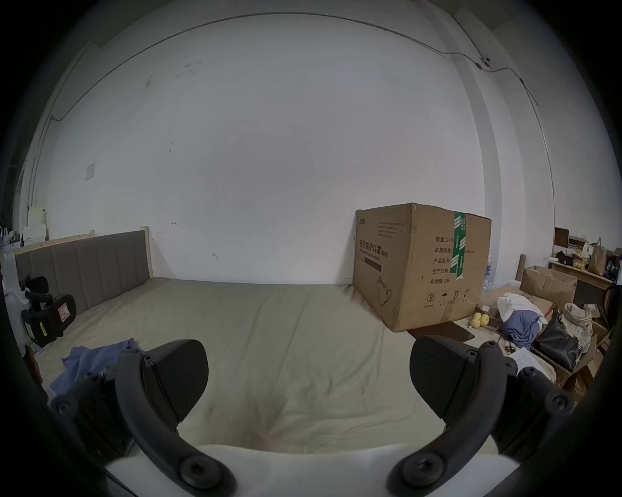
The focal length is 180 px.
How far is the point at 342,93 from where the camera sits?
40.32 inches

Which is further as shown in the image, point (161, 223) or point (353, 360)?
point (161, 223)

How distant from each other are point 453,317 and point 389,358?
45.0 cm

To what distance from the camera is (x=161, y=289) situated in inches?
34.48

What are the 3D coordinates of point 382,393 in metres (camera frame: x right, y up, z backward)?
(0.179, -0.365, -0.347)

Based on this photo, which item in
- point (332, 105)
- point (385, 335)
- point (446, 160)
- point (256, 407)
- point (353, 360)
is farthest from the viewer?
point (446, 160)

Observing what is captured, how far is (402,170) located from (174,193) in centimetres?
163.7

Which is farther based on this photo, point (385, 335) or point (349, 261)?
point (349, 261)

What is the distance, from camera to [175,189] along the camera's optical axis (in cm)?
101.6

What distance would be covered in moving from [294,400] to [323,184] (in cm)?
110.3

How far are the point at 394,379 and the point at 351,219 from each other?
3.148 ft

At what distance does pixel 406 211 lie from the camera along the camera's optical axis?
60.4cm

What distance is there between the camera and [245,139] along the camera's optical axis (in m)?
1.022

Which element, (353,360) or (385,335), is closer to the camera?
(353,360)

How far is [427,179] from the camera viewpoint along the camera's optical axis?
1.186 meters

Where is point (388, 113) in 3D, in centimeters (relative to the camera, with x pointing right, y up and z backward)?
(59.3, 103.8, -107.7)

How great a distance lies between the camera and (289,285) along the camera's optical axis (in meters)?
1.143

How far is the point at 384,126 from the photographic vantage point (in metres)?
1.093

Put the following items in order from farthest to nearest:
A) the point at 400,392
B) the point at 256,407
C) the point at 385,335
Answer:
the point at 385,335 → the point at 400,392 → the point at 256,407

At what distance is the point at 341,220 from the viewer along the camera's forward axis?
1170mm

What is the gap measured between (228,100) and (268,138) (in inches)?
18.84

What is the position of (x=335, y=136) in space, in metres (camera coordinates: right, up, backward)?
(0.161, 0.754, -1.077)

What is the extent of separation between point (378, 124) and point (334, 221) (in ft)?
2.669
